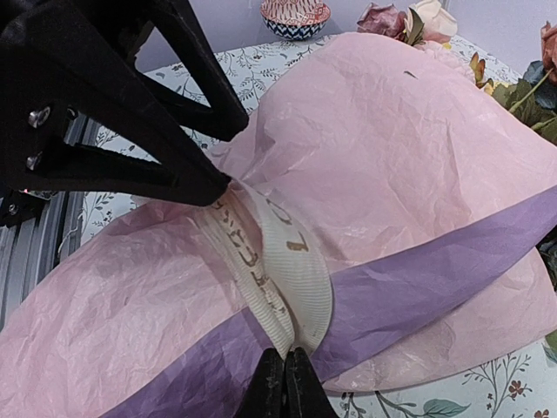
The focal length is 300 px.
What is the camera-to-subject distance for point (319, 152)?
0.541 feet

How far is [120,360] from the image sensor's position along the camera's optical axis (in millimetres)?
98

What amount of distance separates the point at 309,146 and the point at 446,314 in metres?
0.12

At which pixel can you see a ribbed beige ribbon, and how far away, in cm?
[291,279], 8.5 cm

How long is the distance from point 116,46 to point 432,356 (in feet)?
0.66

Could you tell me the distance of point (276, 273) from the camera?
84mm

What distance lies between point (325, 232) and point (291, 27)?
0.40 metres

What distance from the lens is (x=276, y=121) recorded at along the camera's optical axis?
179mm

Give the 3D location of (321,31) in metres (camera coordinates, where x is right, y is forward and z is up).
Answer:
(0.075, 0.466, 0.314)

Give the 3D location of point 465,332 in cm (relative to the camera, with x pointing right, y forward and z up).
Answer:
(8.9, 11.5, -6.0)

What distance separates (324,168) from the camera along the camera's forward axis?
0.16 metres

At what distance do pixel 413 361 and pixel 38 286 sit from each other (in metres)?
0.19

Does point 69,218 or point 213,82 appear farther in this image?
point 69,218

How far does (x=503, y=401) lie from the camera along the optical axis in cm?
12.2

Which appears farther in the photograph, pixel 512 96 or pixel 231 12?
pixel 231 12

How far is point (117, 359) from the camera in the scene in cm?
9.8

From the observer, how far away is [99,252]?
4.48 inches
